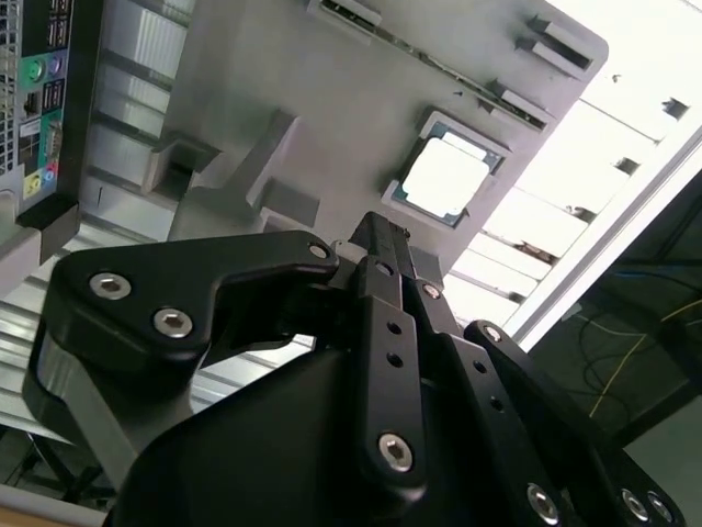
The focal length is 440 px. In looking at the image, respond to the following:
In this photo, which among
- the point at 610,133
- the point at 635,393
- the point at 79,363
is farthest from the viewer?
the point at 635,393

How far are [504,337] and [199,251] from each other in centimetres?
8.4

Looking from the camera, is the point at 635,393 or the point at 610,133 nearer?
the point at 610,133

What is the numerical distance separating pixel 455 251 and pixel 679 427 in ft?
5.637

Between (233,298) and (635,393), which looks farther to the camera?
(635,393)

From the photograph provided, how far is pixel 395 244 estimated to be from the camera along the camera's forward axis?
0.153 meters

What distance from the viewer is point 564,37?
0.216m

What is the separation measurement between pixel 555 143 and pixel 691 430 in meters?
1.713

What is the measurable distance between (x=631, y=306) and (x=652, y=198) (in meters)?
1.195

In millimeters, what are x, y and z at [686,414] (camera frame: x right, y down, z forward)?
(1173, 537, 1496)

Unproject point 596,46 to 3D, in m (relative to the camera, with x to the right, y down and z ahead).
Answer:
(0.130, -0.112, 0.226)

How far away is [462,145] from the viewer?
0.258m

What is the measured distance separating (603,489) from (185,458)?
7.5cm

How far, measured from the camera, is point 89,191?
305 millimetres

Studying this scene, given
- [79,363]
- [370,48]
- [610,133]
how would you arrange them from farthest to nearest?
[610,133], [370,48], [79,363]

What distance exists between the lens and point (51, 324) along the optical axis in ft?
0.233

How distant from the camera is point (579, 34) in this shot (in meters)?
0.230

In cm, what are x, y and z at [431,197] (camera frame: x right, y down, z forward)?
(5.2, -4.0, 27.5)

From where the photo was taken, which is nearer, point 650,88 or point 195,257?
point 195,257

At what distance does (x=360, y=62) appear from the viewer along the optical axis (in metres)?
0.248

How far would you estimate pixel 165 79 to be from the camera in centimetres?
26.3

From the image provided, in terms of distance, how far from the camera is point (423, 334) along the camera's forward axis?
0.111 meters

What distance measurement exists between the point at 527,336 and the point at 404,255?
0.838 ft
